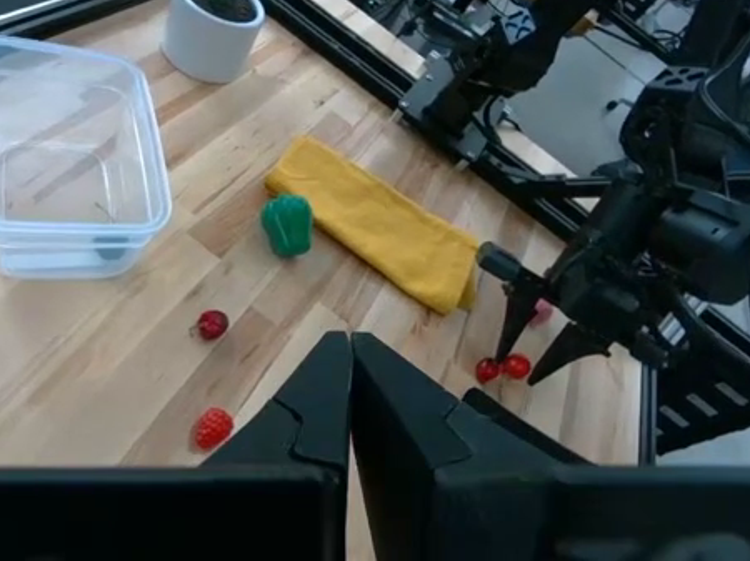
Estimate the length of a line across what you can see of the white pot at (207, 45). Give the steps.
Actual span ≈ 9.0 cm
Opposite edges: (168, 12), (252, 45)
Apparent span = √((252 − 168)² + (45 − 12)²) = 90 px
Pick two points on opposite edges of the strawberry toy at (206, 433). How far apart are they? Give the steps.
Actual span ≈ 2.9 cm
Opposite edges: (195, 445), (227, 413)
Apparent span = √((227 − 195)² + (445 − 413)²) = 45 px
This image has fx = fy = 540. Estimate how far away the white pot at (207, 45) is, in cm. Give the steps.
Depth = focal length × actual span ÷ apparent span = 540 × 9.0 ÷ 90 = 54.0 cm
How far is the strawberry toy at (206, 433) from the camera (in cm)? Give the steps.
Depth = focal length × actual span ÷ apparent span = 540 × 2.9 ÷ 45 = 34.8 cm
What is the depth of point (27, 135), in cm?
44.8
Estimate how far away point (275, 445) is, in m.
0.061
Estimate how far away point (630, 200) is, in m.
0.443
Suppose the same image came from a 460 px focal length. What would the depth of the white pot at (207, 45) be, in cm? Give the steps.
Depth = focal length × actual span ÷ apparent span = 460 × 9.0 ÷ 90 = 46.0 cm
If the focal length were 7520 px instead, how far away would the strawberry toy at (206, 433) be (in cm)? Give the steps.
Depth = focal length × actual span ÷ apparent span = 7520 × 2.9 ÷ 45 = 484.6 cm
